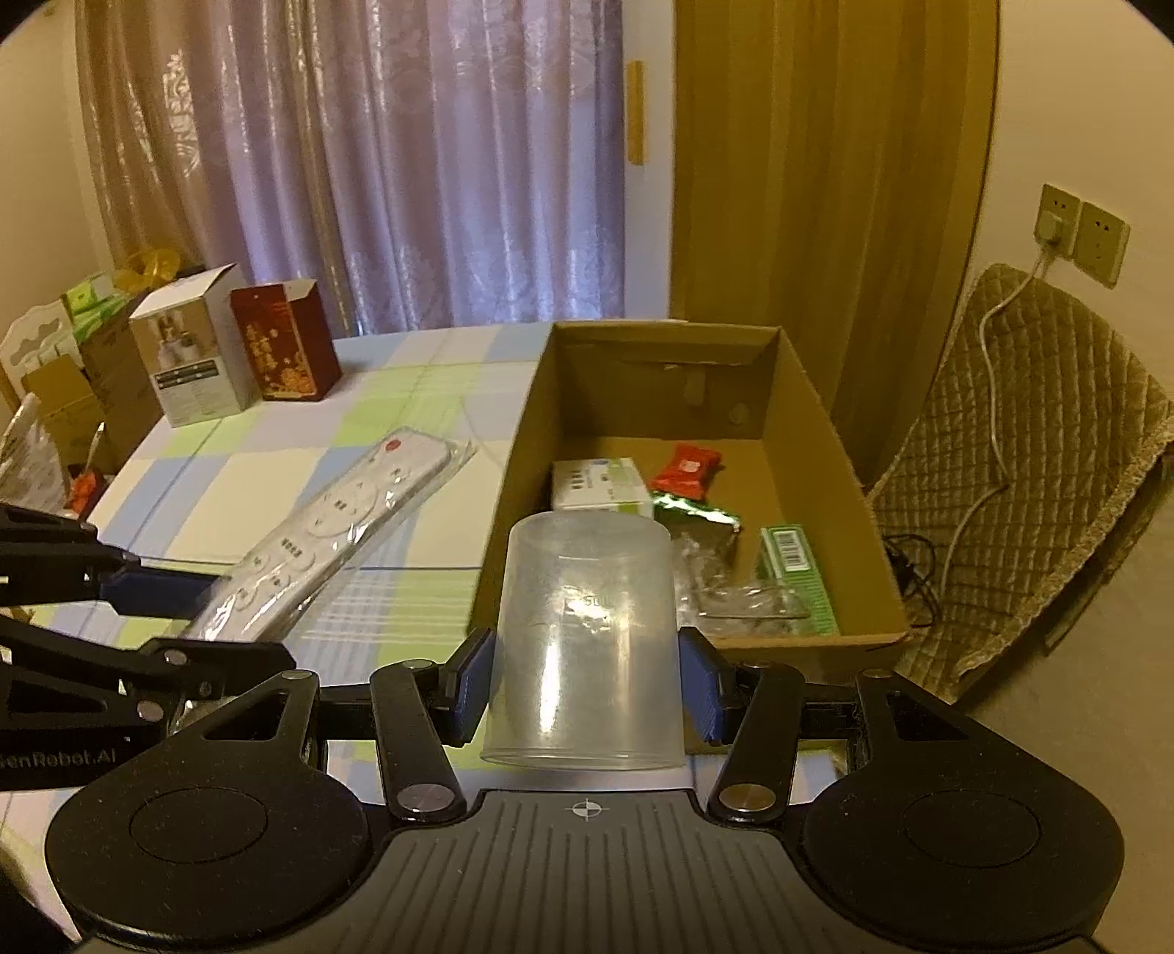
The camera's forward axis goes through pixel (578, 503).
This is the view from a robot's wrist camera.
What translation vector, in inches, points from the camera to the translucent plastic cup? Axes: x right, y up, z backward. [0.0, -1.4, -4.9]
